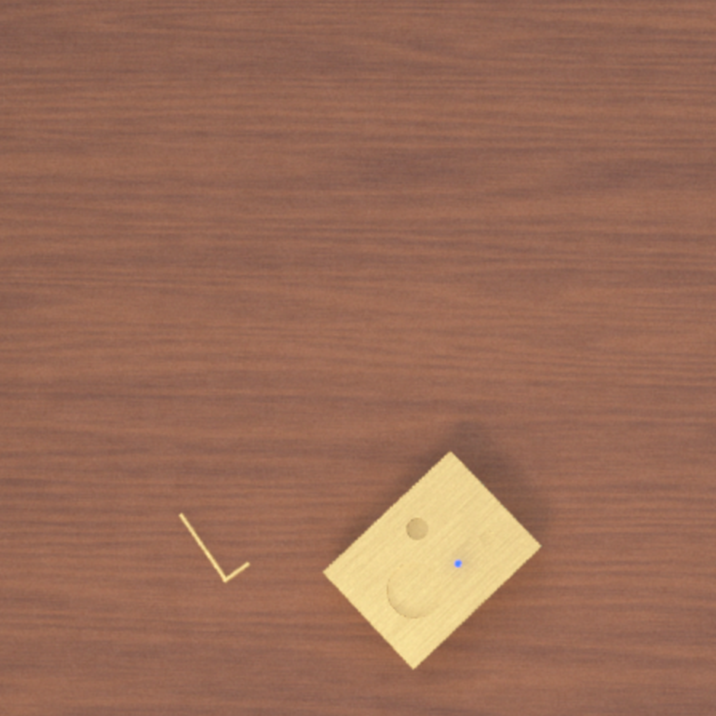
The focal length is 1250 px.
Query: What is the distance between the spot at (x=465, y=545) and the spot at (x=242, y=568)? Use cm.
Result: approximately 16 cm
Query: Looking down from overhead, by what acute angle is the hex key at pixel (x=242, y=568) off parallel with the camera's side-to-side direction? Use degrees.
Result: approximately 55 degrees
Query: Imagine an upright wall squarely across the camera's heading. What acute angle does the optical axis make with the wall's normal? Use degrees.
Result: approximately 80 degrees
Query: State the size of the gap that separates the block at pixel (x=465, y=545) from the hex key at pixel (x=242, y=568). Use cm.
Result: approximately 5 cm
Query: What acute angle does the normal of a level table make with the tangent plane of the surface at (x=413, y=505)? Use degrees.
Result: approximately 90 degrees
